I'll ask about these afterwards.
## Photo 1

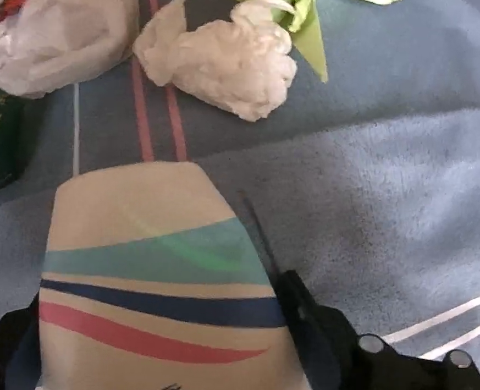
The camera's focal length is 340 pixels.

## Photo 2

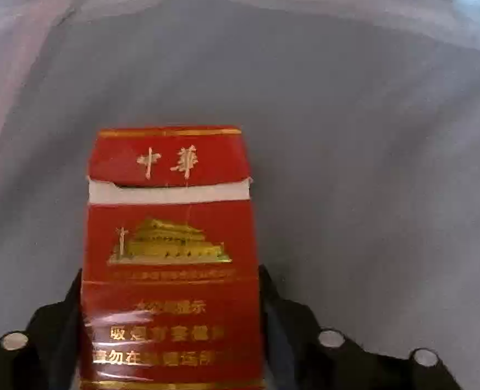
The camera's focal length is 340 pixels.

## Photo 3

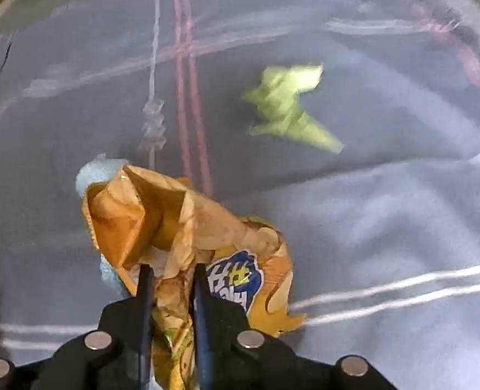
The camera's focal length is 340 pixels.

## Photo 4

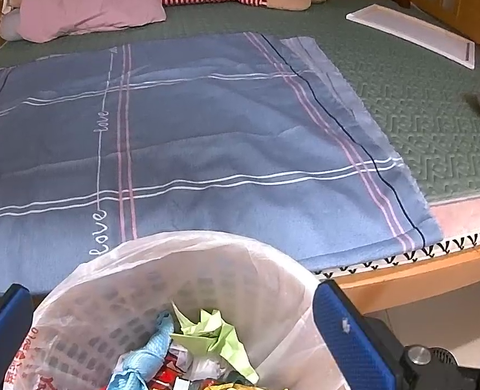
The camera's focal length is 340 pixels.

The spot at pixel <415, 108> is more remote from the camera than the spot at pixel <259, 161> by 6.2 inches.
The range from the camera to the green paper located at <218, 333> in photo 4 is 13.9 inches.
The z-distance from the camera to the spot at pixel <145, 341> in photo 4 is 14.6 inches.
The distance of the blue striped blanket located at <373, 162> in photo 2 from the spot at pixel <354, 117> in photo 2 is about 0.9 inches.
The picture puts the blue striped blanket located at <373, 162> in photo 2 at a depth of 5.8 inches.
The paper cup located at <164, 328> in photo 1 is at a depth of 3.2 inches.
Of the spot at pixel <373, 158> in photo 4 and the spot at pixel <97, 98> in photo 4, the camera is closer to the spot at pixel <373, 158> in photo 4.
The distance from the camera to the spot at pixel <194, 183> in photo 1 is 4.2 inches.
